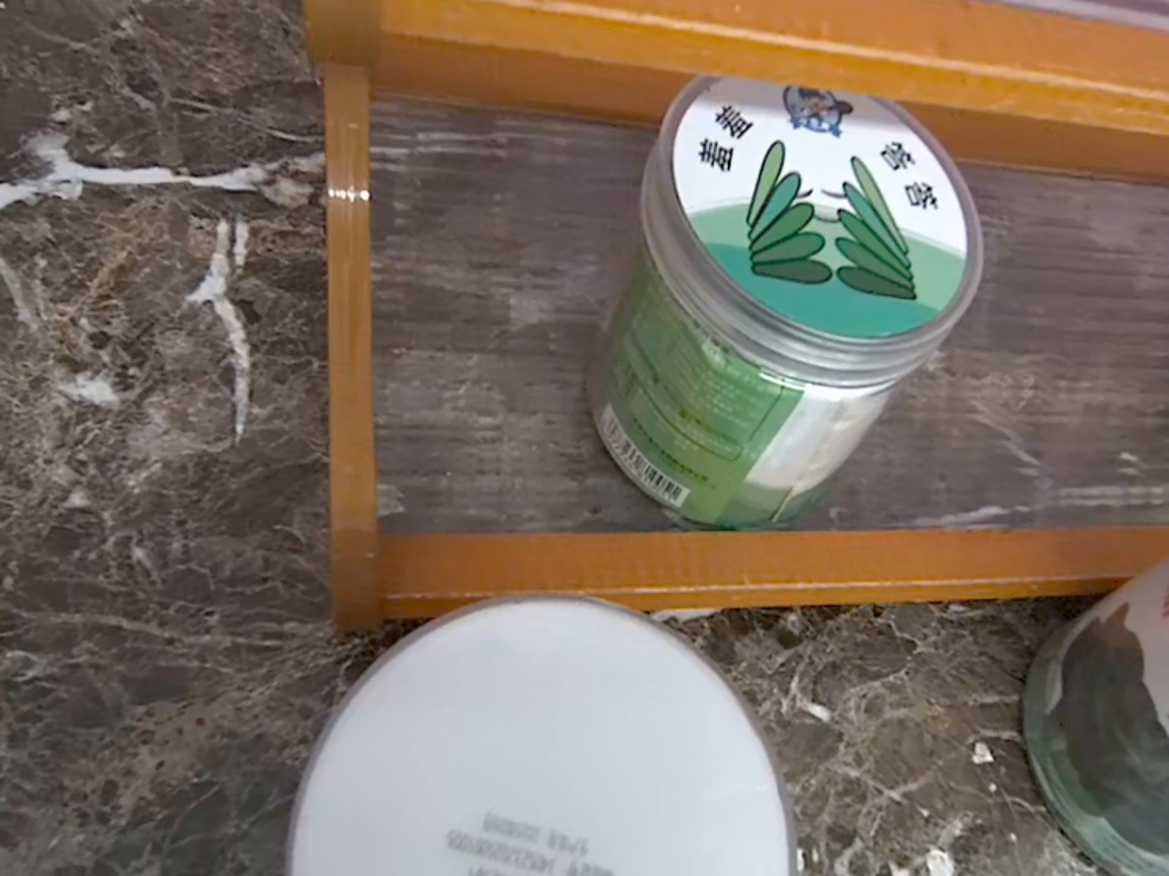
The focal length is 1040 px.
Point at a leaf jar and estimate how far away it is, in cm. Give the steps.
Location: (816, 254)
Edges: (634, 273), (934, 351)
Size in pixels = sqrt((934 - 634)^2 + (351 - 273)^2) = 310 px
Physical size ≈ 7.2 cm
Depth = focal length * physical size / size in pixels = 1040 * 7.2 / 310 = 24.2 cm
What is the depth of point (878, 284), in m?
0.239
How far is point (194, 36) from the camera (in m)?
0.341
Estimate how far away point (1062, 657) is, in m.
0.312
